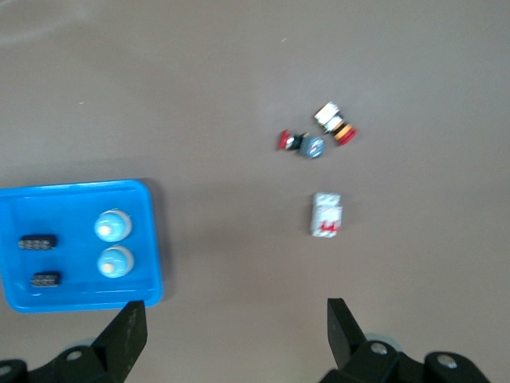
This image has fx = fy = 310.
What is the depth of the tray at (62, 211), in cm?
64.7
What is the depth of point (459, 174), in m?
0.586
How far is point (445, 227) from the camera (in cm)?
60.4
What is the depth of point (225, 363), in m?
0.675
